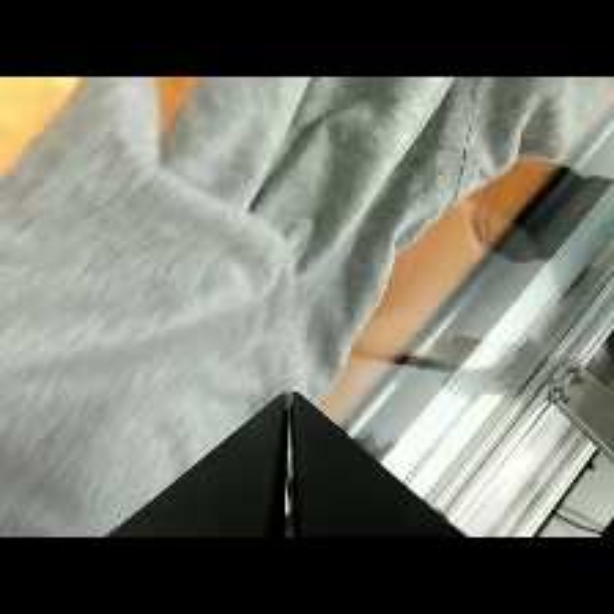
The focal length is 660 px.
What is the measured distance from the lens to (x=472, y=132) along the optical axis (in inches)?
13.93

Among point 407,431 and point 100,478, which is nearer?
point 100,478

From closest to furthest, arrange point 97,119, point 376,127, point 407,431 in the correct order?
point 97,119 → point 376,127 → point 407,431

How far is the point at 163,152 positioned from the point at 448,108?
0.166 meters

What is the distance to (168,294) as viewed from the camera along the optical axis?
267 millimetres

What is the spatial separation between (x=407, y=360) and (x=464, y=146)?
0.134 meters

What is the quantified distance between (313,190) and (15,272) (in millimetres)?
132

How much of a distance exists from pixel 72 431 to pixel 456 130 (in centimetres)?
24.1

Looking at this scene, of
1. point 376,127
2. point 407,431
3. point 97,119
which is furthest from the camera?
point 407,431

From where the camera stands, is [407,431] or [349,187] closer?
[349,187]

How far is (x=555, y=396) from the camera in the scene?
49.0 centimetres

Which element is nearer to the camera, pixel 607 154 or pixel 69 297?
pixel 69 297

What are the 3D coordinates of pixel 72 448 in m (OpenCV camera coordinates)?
(-0.088, 0.054, 0.270)

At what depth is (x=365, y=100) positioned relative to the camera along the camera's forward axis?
291 mm

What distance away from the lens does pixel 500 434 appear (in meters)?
0.493

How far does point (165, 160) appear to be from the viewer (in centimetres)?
24.1

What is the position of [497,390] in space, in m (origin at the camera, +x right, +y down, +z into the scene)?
(0.157, 0.054, 0.488)

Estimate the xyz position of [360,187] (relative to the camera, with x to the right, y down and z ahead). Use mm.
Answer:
(35, -61, 310)

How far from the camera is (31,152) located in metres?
0.208

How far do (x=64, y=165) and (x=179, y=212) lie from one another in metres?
0.050

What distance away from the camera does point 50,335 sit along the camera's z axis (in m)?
0.241

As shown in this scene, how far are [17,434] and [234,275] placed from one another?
0.351 feet

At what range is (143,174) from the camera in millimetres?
236
